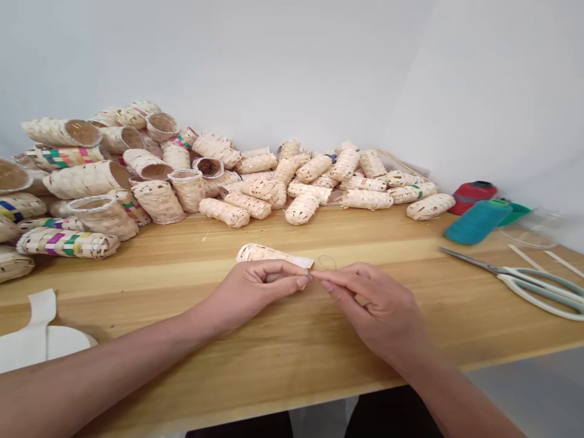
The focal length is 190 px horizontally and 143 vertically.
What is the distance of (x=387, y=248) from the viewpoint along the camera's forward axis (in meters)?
0.363

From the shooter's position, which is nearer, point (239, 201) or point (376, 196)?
point (239, 201)

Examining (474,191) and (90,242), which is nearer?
(90,242)

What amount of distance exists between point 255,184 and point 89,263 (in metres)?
0.336

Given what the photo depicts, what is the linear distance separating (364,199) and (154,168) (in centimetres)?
49.7

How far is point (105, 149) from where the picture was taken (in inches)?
15.31

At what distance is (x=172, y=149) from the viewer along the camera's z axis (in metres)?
0.442

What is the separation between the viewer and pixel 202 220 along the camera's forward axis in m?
0.419

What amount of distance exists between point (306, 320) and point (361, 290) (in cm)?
10.0

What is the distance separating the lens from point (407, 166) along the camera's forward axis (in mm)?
656

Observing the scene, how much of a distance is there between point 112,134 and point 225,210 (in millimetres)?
313

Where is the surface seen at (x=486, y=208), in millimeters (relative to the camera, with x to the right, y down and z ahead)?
(312, -23, 334)

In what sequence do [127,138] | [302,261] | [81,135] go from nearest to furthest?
[302,261], [81,135], [127,138]

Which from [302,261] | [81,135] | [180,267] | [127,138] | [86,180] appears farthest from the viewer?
[127,138]

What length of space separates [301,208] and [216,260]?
0.206 metres

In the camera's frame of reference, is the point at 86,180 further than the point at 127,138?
No

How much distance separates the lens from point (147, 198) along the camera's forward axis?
0.344m

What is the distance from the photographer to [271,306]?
24.6 centimetres

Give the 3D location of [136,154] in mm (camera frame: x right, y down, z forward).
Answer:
(-312, -171, 365)

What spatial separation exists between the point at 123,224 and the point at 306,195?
36.7 centimetres

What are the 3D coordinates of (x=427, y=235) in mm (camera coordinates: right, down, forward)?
(270, 44, 409)

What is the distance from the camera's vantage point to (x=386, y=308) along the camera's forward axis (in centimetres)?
17.1

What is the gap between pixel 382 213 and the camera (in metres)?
0.478
